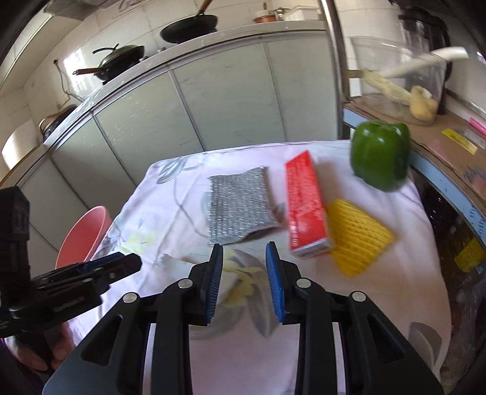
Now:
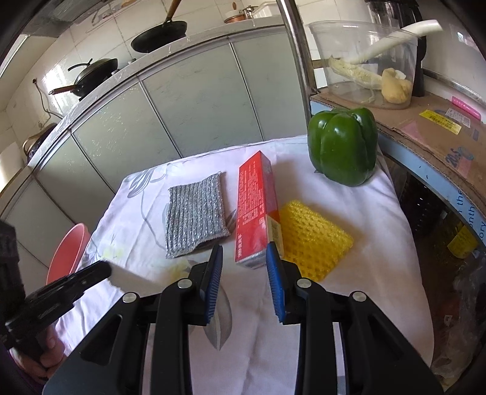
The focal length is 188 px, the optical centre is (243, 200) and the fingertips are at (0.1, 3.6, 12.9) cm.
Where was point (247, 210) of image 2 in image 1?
[300, 204]
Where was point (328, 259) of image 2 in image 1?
[371, 252]
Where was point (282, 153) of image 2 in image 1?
[323, 155]
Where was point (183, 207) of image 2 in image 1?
[226, 197]
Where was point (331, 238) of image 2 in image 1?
[375, 234]
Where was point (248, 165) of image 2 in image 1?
[295, 162]
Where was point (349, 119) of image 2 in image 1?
[391, 132]
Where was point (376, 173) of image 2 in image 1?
[406, 181]
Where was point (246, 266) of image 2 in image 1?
[298, 255]
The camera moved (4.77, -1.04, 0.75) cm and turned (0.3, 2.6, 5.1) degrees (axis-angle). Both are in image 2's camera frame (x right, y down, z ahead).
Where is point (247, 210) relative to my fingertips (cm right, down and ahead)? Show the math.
Match in image 1: (300, 204)
Lens distortion: small
Corrected for the turn = (300, 204) rotated by (-0.3, -2.6, -5.1) degrees = (291, 200)
Parallax in x = 291 − 247 = 44 px
Pixels from centre = 291 − 243 = 48 px
Depth = (focal length × move right − pixels from centre × move ahead) ÷ parallax = (188 × 4.77 − 48 × 0.75) ÷ 44 = (896.76 − 36) ÷ 44 = 860.76 ÷ 44 = 19.6 cm
Right of the camera = (x − centre x) × depth ÷ focal length = (247 − 243) × 19.6 ÷ 188 = 0.4 cm
Down from the camera = (y − centre y) × depth ÷ focal length = (210 − 200) × 19.6 ÷ 188 = 1.0 cm
Offset = (right, down, depth) − fingertips = (0.4, 1.0, 19.6) − (0.1, 3.6, 12.9) = (0.3, -2.6, 6.7) cm
Would the fingertips close on that exact spot? no
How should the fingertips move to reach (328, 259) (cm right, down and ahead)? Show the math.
Match in image 1: (371, 252)
Lens distortion: too large to triangulate
Depth by eye ≈ 13.7 cm
Right of the camera ≈ 6.9 cm
Down from the camera ≈ 4.8 cm
Offset = (right, down, depth) − fingertips = (6.9, 4.8, 13.7) − (0.1, 3.6, 12.9) = (6.8, 1.2, 0.8) cm
Would the fingertips close on that exact spot? no
